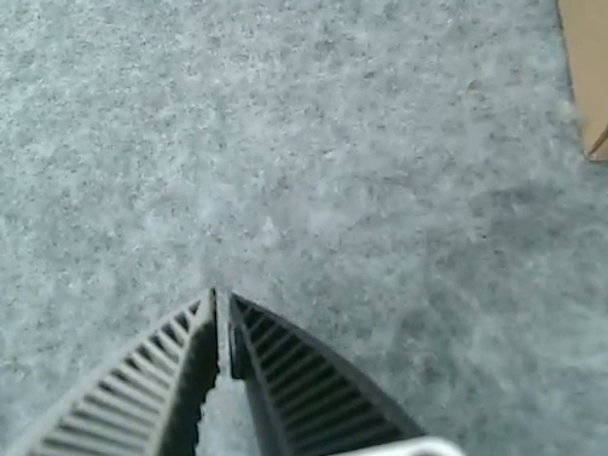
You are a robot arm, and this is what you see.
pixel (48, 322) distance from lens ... 18.4 cm
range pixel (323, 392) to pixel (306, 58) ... 15.1 cm
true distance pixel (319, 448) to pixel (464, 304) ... 10.0 cm
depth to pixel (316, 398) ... 9.4 cm
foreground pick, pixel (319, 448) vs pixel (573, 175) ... pixel (319, 448)
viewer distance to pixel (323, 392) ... 9.5 cm
